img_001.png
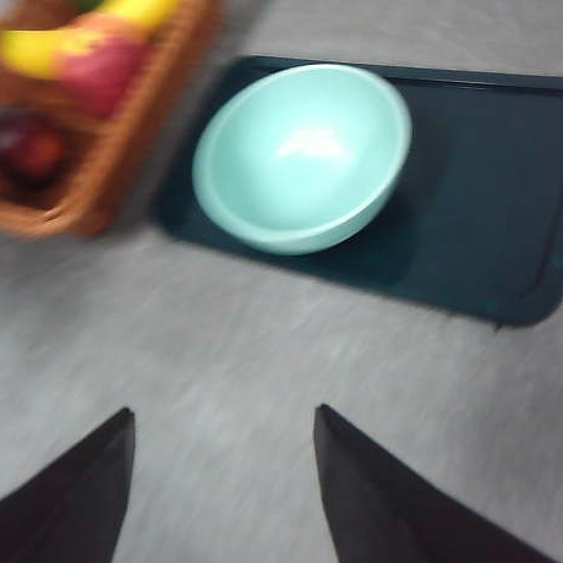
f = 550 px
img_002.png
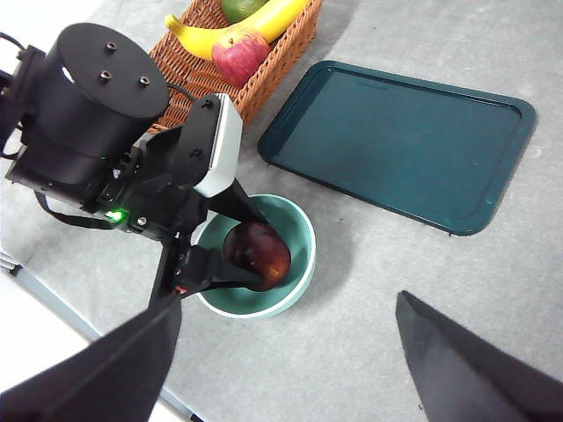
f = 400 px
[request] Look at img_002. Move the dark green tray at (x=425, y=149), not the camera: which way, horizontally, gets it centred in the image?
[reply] left
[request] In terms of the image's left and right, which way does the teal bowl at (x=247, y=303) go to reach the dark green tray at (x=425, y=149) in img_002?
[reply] right
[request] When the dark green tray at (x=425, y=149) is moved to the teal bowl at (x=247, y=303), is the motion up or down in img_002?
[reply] down
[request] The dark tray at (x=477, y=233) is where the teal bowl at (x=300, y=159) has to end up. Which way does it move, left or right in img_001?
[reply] right
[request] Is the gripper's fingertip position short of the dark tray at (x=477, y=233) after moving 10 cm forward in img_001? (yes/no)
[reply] yes
